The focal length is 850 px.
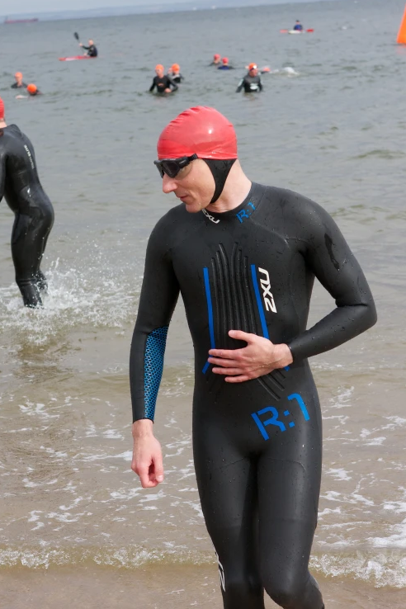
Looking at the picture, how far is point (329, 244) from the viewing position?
289 cm

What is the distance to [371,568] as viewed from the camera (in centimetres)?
416

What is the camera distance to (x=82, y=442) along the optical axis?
597cm

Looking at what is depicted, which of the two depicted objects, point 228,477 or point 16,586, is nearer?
point 228,477

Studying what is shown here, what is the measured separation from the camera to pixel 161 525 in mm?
4737

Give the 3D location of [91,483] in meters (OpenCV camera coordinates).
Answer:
(-0.70, 1.12, 5.33)

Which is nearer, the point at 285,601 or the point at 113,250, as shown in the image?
the point at 285,601

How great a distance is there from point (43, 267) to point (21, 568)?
716 cm

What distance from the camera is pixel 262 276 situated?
9.66 ft

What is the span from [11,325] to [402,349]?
158 inches

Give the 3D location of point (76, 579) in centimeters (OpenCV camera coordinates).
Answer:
(-63, 136, 423)

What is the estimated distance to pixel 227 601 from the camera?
2.90m

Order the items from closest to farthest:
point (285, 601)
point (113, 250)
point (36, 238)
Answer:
point (285, 601), point (36, 238), point (113, 250)

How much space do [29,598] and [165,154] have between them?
2375mm

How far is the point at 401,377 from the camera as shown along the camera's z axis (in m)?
6.82

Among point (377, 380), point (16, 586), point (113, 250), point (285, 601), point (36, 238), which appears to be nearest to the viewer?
point (285, 601)

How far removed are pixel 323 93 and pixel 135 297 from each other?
2349 cm

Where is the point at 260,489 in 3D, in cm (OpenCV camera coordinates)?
(20, 63, 292)

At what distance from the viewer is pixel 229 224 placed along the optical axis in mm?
2985

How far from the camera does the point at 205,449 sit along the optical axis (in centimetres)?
303

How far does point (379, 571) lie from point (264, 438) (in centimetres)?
155

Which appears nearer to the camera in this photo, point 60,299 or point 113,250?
point 60,299

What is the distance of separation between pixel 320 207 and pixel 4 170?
5.32 m
